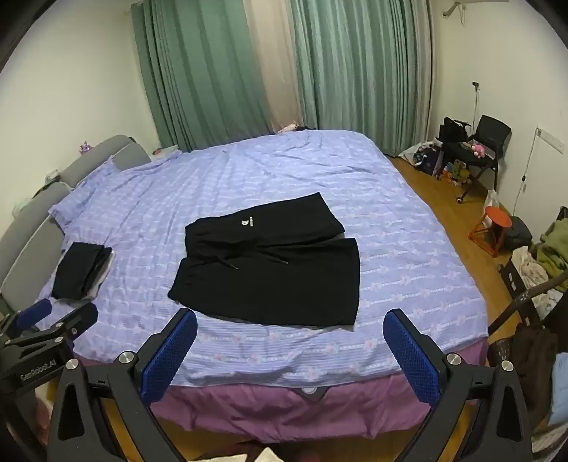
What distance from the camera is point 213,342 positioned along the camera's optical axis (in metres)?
0.478

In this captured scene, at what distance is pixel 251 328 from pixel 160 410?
16.29 inches

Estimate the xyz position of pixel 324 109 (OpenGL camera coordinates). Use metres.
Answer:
(0.424, 1.309, -2.161)

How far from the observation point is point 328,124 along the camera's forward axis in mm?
2260

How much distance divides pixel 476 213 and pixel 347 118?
1.646 metres

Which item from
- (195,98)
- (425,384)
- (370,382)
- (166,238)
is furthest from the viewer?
(195,98)

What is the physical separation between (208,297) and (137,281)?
1.081 feet

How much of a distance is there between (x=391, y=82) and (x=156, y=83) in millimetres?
2634

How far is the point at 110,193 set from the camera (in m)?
1.063

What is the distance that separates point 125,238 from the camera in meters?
0.852

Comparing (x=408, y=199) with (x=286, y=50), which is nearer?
(x=408, y=199)

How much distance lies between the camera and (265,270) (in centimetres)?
61.0

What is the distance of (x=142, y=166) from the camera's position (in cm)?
141.2

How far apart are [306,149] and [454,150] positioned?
1.522 meters

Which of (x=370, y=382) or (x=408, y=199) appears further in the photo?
(x=408, y=199)

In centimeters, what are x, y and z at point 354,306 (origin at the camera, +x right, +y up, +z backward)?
(16.6, -17.5, -49.3)

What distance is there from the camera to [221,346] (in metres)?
0.469

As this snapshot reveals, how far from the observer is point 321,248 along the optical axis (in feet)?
2.089

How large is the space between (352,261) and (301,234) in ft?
0.595

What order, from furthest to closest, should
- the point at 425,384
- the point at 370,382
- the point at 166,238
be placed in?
the point at 166,238, the point at 370,382, the point at 425,384

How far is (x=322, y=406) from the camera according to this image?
0.393 meters

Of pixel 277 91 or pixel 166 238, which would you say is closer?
pixel 166 238

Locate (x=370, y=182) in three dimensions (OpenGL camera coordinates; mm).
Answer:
(389, 223, -952)
